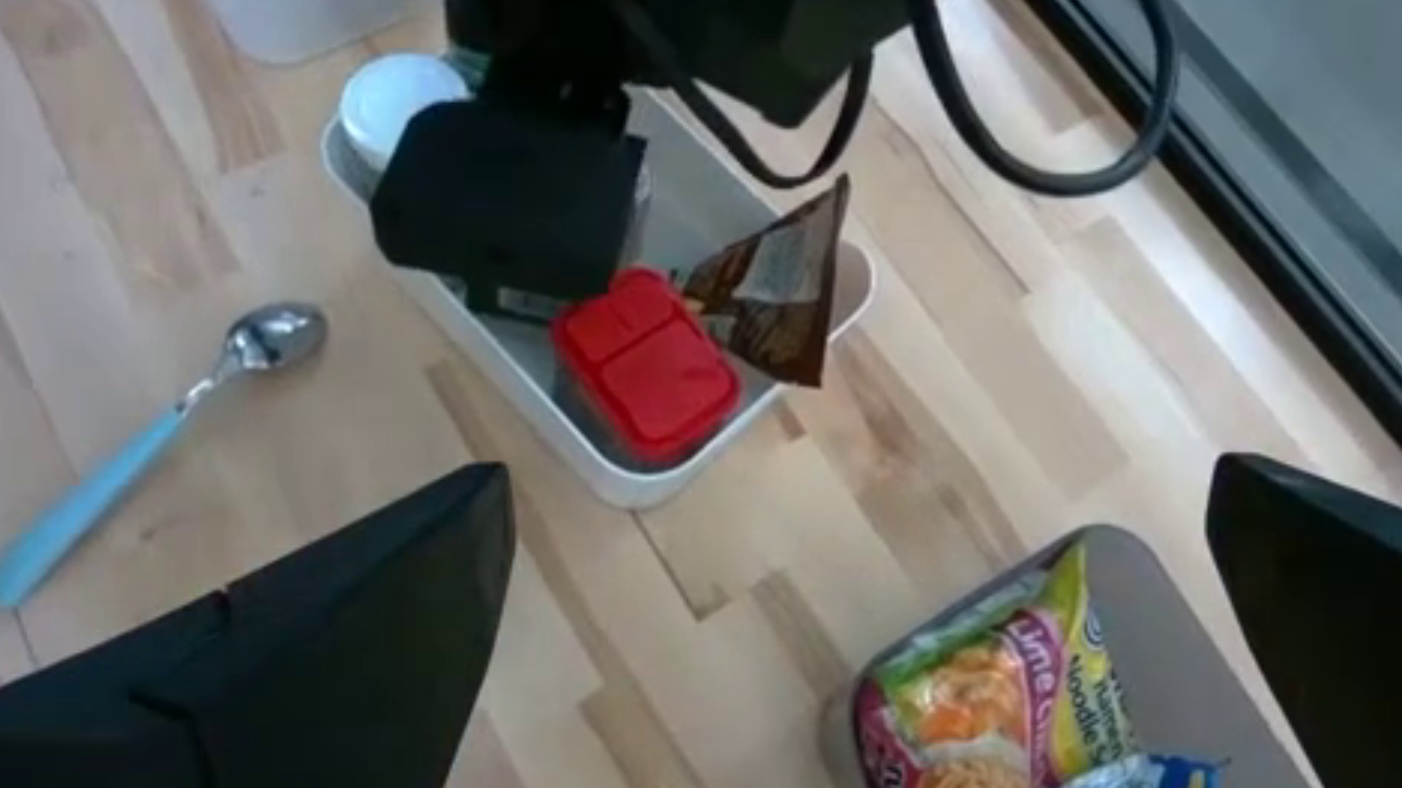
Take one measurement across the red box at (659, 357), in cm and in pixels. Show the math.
Actual size ≈ 4.8 cm
Opposite edges: (592, 410), (698, 327)
Size in pixels = √((698 − 592)² + (410 − 327)²) = 135 px
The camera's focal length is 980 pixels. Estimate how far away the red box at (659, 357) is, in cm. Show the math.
Depth = focal length × actual size / size in pixels = 980 × 4.8 / 135 = 34.8 cm
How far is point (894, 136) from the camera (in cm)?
52.4
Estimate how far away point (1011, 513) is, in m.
0.449
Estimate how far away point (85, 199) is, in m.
0.419
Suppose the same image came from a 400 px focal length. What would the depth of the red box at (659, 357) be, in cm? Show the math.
Depth = focal length × actual size / size in pixels = 400 × 4.8 / 135 = 14.2 cm
